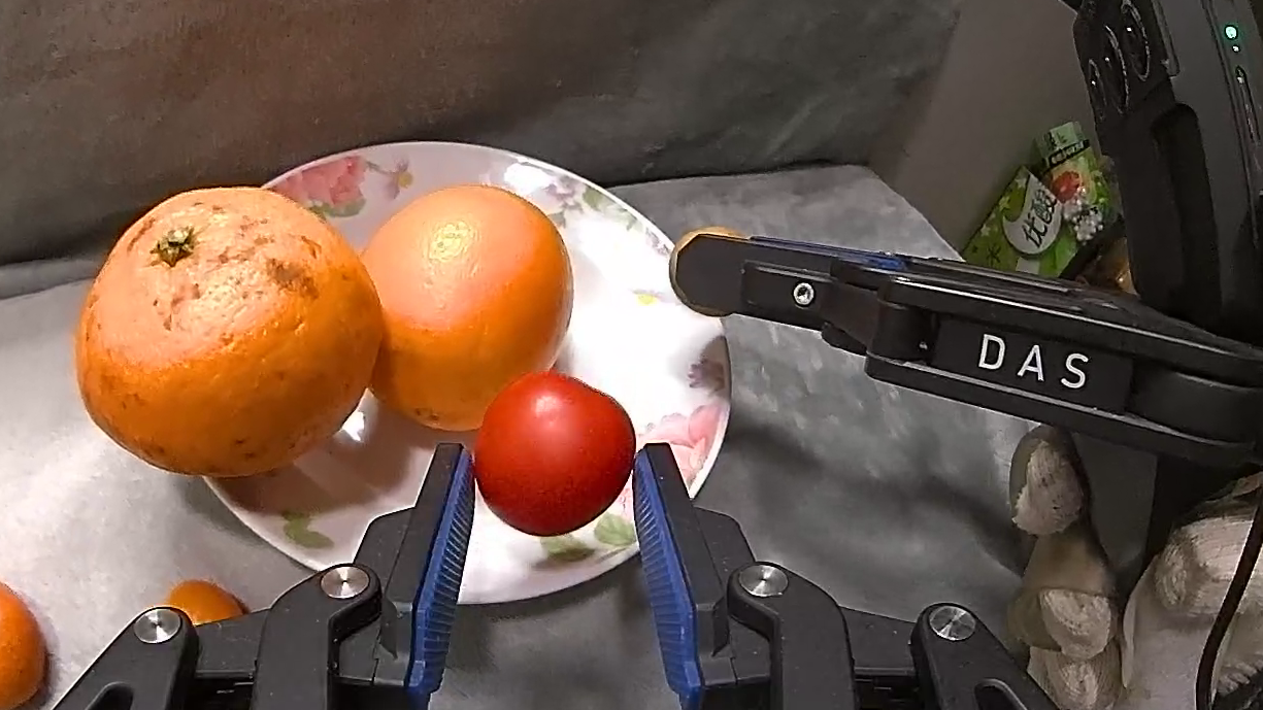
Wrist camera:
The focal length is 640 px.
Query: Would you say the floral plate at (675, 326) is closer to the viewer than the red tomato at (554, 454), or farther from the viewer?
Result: Farther.
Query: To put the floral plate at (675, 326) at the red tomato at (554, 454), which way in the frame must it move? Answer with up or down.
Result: Down.
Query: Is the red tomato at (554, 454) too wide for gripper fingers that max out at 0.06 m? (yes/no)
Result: No.
